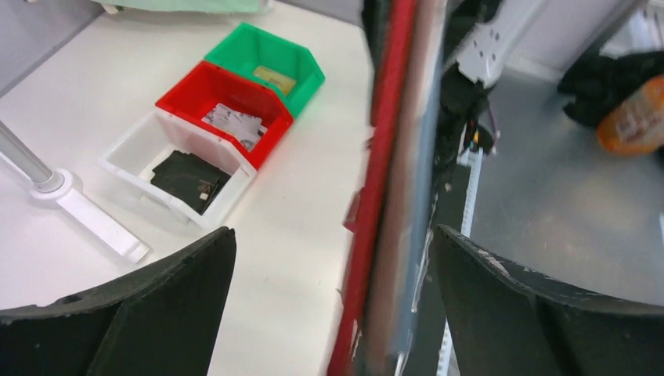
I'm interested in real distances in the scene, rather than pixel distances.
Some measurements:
the point at column 604, row 163 ↔ the point at column 458, row 94 distance	14.7 in.
spatial distance the point at column 107, row 226 to the point at column 355, row 82	19.7 in.
camera range to the point at column 117, row 108	23.4 in.
closest to lens, the point at column 604, row 163 or the point at column 107, row 226	The point at column 107, row 226.
